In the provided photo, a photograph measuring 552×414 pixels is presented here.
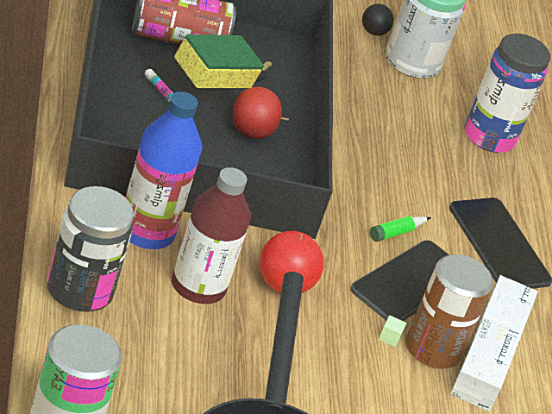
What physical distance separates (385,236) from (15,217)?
0.976 meters

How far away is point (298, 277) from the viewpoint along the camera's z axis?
85.04 inches

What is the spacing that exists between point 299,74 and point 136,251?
43.5cm

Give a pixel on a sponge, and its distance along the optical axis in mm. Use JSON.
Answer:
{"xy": [218, 61], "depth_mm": 2441}

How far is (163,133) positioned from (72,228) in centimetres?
16.0

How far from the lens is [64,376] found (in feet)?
6.566

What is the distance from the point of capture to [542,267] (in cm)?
246.1

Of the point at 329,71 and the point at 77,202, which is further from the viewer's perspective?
the point at 329,71

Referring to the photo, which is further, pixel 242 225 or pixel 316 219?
pixel 316 219

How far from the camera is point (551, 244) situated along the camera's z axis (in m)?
2.512

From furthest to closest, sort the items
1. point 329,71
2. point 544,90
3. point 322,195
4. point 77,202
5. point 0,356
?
point 0,356 → point 544,90 → point 329,71 → point 322,195 → point 77,202

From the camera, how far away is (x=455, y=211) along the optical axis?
8.200 feet

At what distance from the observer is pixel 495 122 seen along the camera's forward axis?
2586 millimetres

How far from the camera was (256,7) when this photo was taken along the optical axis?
2.675 metres

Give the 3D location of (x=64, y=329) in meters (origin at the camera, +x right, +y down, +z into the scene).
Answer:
(-0.210, 0.121, 2.035)

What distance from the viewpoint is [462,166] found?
2.583 metres

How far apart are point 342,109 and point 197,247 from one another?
0.451 metres

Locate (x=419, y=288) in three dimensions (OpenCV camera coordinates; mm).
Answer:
(166, 94, 2375)
